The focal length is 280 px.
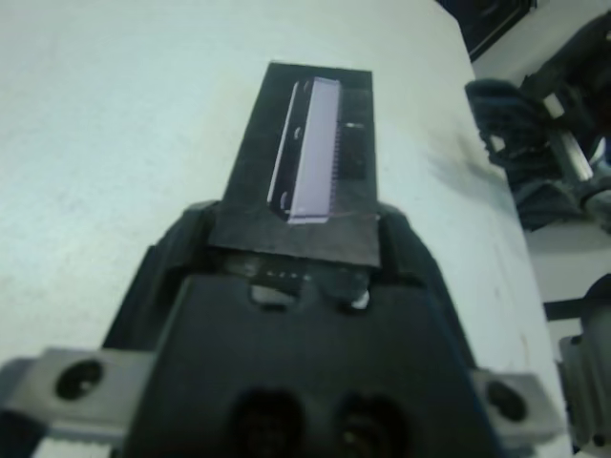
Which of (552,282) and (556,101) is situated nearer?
(556,101)

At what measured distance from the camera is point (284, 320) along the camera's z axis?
0.167 feet

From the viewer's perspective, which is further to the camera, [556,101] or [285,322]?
[556,101]

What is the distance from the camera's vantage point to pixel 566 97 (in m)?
0.196

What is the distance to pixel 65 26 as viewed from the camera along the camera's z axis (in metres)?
0.139

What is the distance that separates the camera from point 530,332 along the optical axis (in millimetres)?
210

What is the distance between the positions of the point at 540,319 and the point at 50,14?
383mm

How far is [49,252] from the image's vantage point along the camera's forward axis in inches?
3.80

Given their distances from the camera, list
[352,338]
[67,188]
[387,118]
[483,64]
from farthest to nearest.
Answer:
1. [483,64]
2. [387,118]
3. [67,188]
4. [352,338]

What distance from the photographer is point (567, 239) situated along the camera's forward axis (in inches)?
36.26

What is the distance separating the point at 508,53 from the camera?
121.3cm

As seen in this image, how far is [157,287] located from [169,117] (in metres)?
0.109

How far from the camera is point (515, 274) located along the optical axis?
23.5cm

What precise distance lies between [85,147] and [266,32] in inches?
6.91

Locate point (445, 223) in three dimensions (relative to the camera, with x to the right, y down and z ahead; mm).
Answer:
(120, -6, 220)

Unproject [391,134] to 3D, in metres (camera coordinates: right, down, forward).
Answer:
(0.087, -0.084, 0.243)

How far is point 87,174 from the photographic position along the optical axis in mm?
114

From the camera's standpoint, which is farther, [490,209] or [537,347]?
[490,209]

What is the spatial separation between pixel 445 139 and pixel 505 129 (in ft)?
0.270

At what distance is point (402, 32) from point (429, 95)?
0.134m

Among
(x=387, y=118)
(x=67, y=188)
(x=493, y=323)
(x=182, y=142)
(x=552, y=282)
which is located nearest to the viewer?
(x=67, y=188)

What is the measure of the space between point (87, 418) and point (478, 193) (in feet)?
1.040

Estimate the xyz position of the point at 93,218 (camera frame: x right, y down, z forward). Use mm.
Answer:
(-76, -5, 108)
